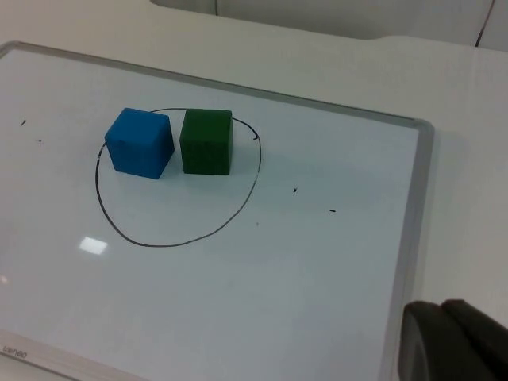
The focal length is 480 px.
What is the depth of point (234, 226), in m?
0.47
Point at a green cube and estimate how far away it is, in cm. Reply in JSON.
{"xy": [207, 130], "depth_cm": 48.2}
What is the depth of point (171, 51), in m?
0.68
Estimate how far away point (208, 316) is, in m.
0.41
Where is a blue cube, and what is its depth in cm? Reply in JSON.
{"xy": [140, 144], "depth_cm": 47.4}
